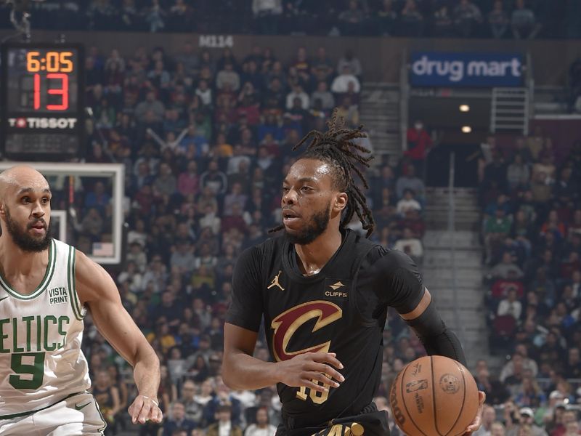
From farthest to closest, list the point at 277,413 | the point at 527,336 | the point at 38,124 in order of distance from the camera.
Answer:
the point at 527,336 → the point at 277,413 → the point at 38,124

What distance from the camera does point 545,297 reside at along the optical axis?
1568 cm

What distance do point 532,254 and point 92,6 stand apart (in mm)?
9105

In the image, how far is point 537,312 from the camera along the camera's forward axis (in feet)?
50.5

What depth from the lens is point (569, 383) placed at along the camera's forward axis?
13.6m

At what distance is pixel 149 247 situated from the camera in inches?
627

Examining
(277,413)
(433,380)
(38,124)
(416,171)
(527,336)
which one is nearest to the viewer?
(433,380)

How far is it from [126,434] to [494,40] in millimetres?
10866

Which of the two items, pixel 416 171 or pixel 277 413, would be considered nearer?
pixel 277 413

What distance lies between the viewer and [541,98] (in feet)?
64.3

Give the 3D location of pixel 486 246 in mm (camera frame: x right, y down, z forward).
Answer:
(3123, 458, 16875)

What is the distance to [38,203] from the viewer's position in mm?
4590

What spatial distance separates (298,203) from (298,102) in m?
13.6

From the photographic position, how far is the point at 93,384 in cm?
1273

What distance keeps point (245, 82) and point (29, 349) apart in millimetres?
14064

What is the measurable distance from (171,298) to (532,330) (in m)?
5.10

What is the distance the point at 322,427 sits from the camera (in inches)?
176

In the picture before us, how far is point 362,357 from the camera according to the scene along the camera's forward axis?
4.55 meters

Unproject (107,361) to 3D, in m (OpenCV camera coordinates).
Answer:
(-2.38, 1.86, 13.74)

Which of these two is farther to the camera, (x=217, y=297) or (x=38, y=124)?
(x=217, y=297)

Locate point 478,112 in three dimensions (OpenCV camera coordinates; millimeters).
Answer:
(3465, -1950, 19516)

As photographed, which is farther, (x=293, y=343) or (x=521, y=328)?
(x=521, y=328)

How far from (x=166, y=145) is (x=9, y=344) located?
12.9 metres
